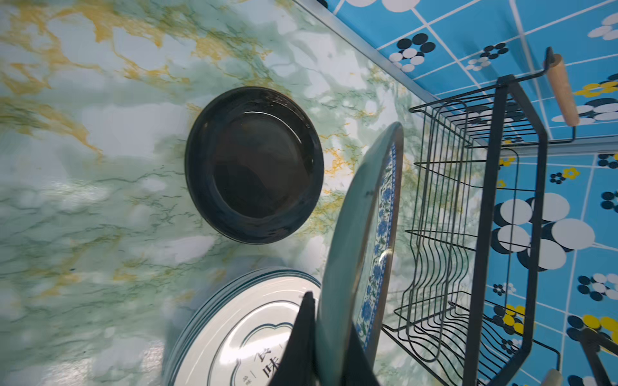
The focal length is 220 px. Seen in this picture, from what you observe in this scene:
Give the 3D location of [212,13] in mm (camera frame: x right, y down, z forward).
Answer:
(-111, -163, 223)

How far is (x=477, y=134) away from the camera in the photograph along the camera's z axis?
0.63 m

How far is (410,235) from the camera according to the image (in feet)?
1.49

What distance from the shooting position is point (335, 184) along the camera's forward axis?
0.33m

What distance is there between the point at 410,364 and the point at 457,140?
20.08 inches

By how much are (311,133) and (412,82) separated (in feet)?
1.06

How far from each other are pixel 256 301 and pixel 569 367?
0.88 meters

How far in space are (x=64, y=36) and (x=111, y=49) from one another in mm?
26

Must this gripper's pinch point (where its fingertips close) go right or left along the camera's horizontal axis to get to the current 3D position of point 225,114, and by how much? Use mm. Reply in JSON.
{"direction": "left", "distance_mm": 89}

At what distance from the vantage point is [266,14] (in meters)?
0.26

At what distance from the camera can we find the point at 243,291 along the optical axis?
211 millimetres

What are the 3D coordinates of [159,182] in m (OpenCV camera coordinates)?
(-0.150, 0.001, 0.203)

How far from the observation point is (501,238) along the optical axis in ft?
2.37

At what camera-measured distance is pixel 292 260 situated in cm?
29.0

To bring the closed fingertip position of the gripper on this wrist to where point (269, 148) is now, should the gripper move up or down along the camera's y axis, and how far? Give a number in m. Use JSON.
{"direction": "up", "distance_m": 0.087}

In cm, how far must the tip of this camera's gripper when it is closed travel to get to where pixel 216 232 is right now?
17.7

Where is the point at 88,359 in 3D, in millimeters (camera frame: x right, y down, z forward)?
(-191, 138, 179)

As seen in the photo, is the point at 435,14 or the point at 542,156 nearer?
the point at 435,14

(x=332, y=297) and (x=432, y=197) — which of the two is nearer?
(x=332, y=297)

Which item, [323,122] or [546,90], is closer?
[323,122]

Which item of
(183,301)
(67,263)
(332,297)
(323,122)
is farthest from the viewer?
(323,122)

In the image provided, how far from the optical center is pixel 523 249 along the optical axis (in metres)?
0.68

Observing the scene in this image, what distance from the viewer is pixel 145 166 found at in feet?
0.64

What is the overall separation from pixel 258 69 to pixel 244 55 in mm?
19

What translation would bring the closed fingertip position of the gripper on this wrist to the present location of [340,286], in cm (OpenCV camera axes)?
(0.7, -1.9, -2.6)

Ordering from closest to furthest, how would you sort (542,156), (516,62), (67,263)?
(67,263) → (516,62) → (542,156)

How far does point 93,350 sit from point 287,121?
10.25 inches
